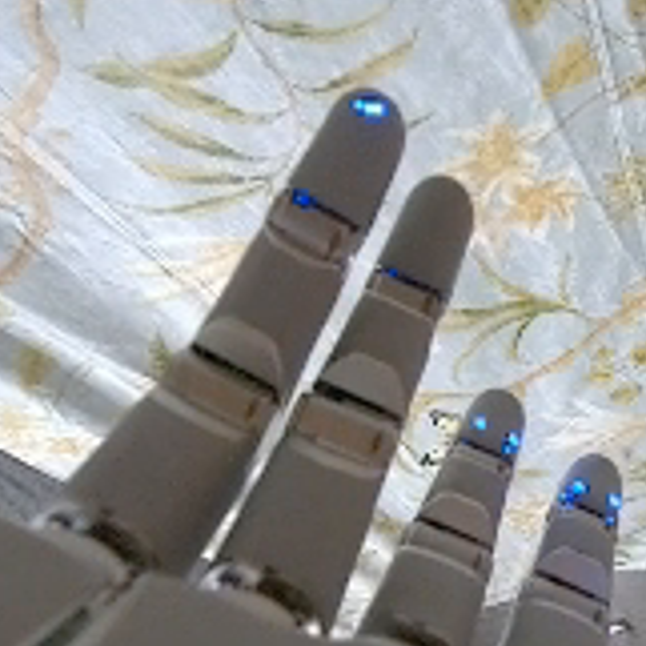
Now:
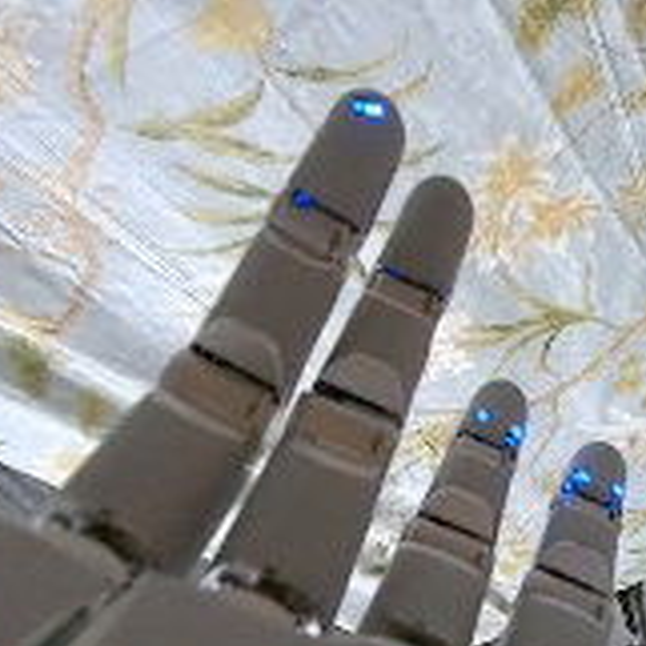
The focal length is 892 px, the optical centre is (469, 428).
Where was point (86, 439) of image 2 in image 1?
[27, 398]
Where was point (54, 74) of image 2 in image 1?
[5, 3]
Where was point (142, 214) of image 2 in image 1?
[97, 163]
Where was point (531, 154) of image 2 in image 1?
[517, 134]
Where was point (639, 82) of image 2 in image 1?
[636, 67]
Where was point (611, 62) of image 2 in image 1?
[608, 44]
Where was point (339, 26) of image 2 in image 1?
out of view
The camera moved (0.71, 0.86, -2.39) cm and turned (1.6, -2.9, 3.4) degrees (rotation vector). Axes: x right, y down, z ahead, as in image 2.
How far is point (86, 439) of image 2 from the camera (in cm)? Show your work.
In image 1: (27, 398)
Lens distortion: small
Corrected for the turn = (27, 398) rotated by (-1.6, 2.9, -3.4) degrees = (82, 448)
Disparity in y = 448 − 439 = 9 px, too small to triangulate
Depth by eye ≈ 69.0 cm
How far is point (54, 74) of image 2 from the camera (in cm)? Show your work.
In image 1: (5, 3)
Lens distortion: small, but non-square pixels can throw off triangulation
Depth by eye ≈ 45.7 cm
